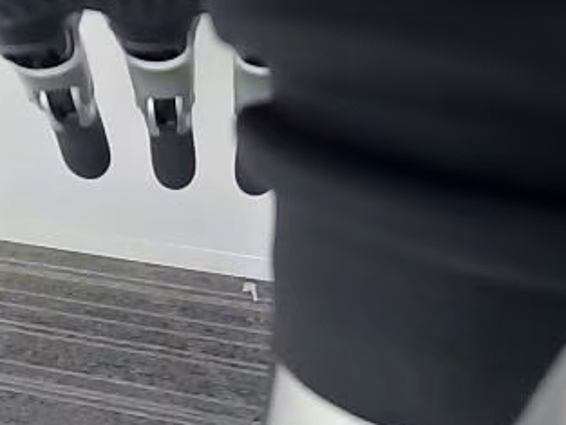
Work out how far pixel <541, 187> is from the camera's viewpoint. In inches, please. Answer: 2.1in.
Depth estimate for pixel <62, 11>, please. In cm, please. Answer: 9.4cm.
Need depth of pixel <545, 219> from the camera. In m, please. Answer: 0.053m.
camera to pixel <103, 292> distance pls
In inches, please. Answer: 22.5in.
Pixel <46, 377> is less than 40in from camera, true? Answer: Yes.
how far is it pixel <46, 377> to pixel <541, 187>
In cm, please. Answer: 58.8cm.
